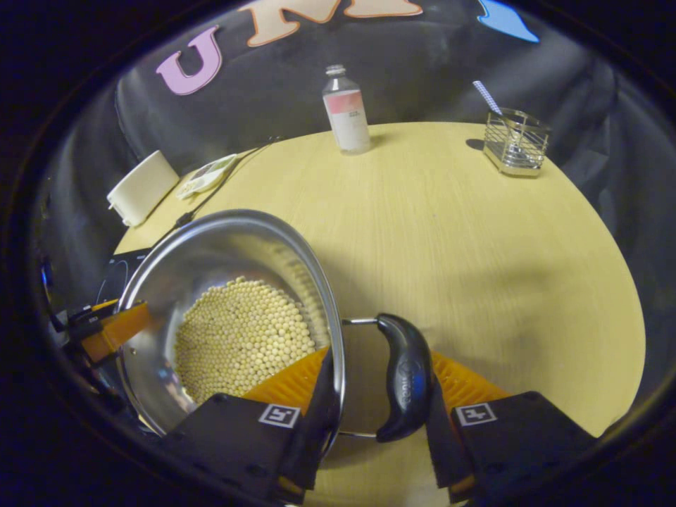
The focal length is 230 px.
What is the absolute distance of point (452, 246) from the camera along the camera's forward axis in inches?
7.97

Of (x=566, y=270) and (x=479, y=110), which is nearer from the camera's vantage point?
(x=566, y=270)

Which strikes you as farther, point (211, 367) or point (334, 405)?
point (211, 367)

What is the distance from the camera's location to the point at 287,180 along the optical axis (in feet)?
1.176

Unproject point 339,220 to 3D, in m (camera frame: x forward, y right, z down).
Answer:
(0.264, 0.001, -0.044)

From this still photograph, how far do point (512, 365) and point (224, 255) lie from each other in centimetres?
28.9

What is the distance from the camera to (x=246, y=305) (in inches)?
8.56

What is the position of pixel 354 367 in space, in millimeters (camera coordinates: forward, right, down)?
(157, 10, 102)

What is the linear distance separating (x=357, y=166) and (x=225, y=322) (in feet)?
1.008

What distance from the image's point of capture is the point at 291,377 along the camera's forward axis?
10.2 centimetres

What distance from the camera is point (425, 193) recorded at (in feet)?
0.853

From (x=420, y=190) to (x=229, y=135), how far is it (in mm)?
574

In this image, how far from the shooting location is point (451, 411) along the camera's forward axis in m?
0.060

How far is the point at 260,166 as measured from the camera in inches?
17.18

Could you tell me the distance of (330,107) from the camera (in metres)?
0.293

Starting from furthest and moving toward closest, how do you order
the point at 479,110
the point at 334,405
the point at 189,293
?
the point at 479,110, the point at 189,293, the point at 334,405

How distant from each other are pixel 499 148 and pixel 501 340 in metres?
0.299

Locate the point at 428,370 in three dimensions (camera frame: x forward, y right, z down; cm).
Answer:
(9.4, 4.3, 6.7)

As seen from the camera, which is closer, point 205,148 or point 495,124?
point 495,124

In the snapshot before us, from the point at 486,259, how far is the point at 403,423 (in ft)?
0.587

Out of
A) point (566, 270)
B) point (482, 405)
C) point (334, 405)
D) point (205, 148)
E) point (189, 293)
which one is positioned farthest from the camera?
point (205, 148)

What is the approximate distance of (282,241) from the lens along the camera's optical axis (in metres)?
0.166

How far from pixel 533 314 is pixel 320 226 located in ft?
0.810
